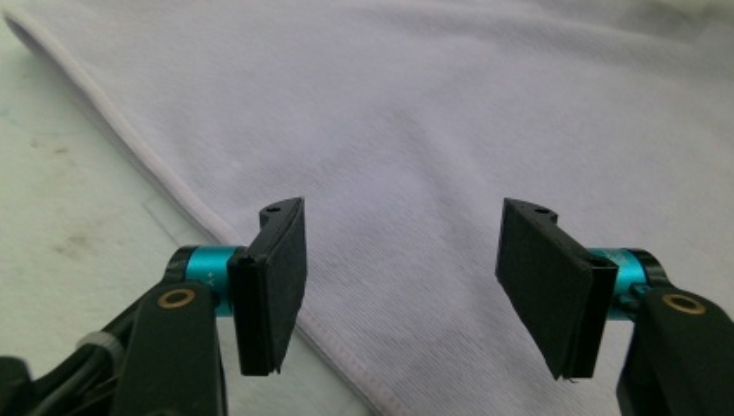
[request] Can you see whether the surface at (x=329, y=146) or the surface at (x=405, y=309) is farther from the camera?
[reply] the surface at (x=329, y=146)
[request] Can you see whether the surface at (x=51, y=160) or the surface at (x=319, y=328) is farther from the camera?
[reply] the surface at (x=51, y=160)
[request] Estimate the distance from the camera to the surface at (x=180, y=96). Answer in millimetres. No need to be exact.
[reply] roughly 201 millimetres
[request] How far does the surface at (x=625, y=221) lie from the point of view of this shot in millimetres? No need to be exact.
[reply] roughly 176 millimetres
